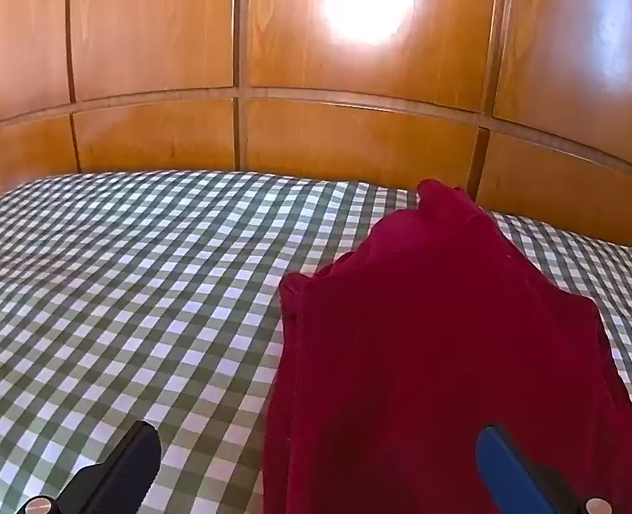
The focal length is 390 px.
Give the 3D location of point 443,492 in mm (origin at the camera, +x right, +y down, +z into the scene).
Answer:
(69, 124, 175)

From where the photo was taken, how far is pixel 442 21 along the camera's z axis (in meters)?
0.504

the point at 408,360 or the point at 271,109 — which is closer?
the point at 408,360

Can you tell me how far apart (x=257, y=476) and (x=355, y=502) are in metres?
0.058

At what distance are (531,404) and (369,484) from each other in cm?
12.9

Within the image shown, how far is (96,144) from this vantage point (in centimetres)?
74.1

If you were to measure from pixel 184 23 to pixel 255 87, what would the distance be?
19.2cm

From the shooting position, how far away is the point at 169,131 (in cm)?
69.5

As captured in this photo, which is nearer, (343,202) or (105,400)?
(105,400)

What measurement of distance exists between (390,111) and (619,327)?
0.452m

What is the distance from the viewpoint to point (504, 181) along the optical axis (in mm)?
590

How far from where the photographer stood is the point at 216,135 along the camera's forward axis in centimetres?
68.1

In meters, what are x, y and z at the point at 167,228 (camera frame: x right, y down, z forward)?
(-0.177, -0.038, 0.449)

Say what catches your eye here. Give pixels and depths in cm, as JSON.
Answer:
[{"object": "bed", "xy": [35, 300], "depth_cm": 31.7}, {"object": "dark red garment", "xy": [421, 403], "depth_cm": 22.5}, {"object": "wooden wardrobe", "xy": [359, 22], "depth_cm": 53.7}]

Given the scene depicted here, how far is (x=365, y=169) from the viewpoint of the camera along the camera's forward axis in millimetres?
645

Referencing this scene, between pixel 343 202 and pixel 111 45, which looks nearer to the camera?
pixel 343 202

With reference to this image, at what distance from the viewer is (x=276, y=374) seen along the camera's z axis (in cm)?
26.3

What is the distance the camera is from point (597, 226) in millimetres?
570
